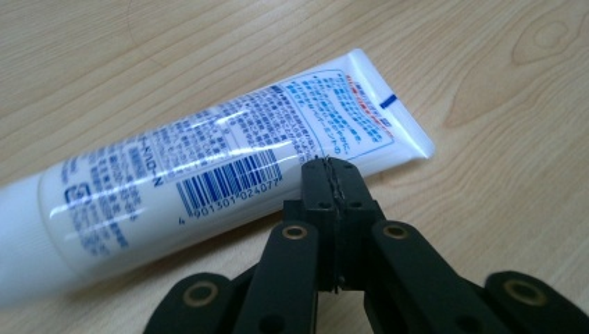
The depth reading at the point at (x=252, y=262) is 114 mm.
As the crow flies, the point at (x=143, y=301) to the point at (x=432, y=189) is 120 mm.
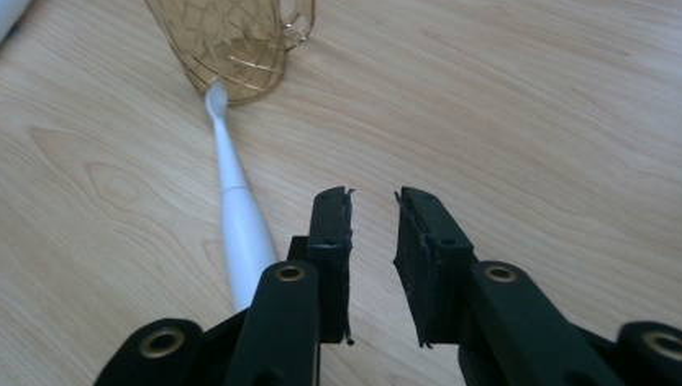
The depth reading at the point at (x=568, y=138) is 225 mm.
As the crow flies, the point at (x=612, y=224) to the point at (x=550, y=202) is 34 mm.
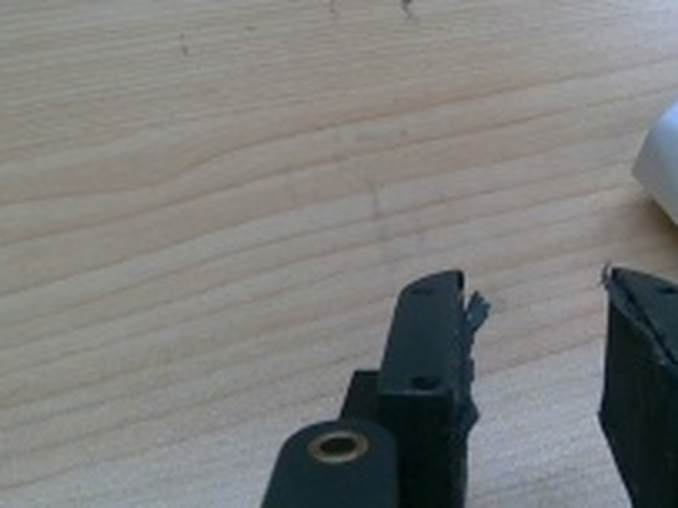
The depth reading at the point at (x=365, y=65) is 203 mm.
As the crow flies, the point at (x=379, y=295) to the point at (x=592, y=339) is 48 mm.
